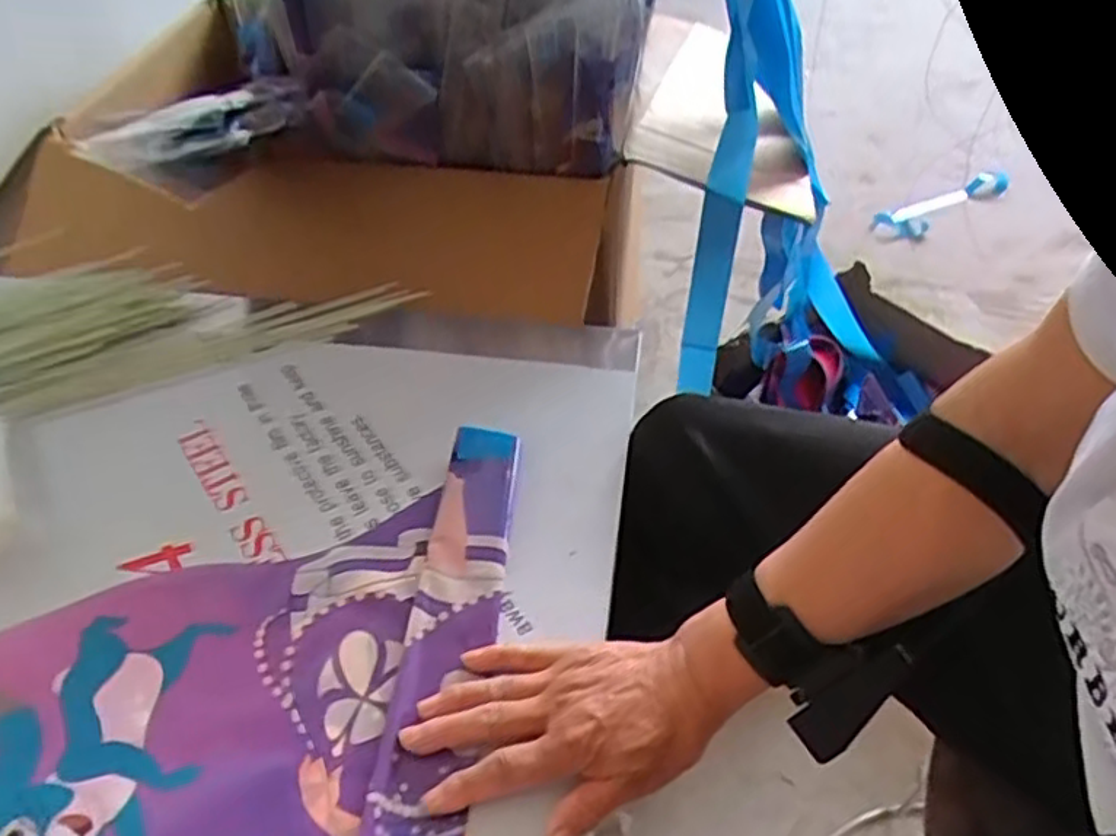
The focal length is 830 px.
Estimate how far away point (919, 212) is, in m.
1.576
